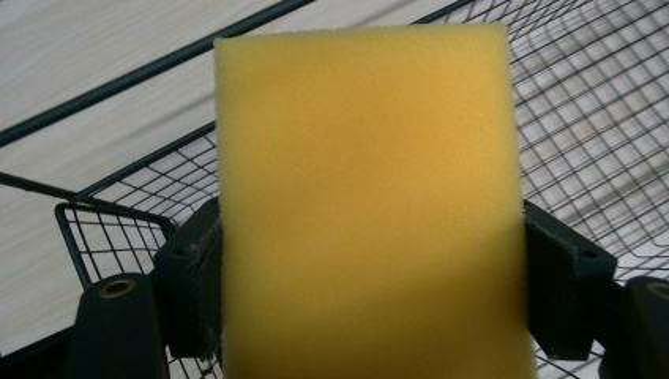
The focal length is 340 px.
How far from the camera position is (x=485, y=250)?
0.239 feet

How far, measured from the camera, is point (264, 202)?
0.07 metres

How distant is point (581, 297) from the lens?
2.57 inches

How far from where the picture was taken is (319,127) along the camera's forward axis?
0.07 meters

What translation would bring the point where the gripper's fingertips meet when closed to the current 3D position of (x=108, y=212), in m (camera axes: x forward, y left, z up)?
(0.039, 0.111, -0.003)

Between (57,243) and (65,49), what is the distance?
131mm

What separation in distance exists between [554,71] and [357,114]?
20.3 centimetres

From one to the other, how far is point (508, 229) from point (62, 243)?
0.806 feet

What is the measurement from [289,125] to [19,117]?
25.3 centimetres

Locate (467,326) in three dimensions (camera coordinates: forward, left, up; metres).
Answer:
(0.073, -0.028, -0.029)

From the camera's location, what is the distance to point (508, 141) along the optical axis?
2.91 inches

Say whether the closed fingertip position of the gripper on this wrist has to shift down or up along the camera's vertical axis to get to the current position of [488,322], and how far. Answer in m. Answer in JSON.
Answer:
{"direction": "down", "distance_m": 0.021}

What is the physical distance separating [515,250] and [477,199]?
14 millimetres

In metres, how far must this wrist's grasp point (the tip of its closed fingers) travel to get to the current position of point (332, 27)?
0.16

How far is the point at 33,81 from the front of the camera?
0.23 metres

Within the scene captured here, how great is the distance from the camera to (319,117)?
0.07 m

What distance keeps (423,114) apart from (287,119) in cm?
2.8

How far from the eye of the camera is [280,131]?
7.2 cm

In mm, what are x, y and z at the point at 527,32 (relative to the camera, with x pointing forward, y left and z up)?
(216, -123, 100)

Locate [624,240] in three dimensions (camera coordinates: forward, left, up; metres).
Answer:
(0.193, -0.165, -0.029)

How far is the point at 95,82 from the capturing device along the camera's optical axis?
0.741 ft

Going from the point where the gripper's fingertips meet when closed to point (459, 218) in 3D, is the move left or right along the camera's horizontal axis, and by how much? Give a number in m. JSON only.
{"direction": "right", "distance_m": 0.017}
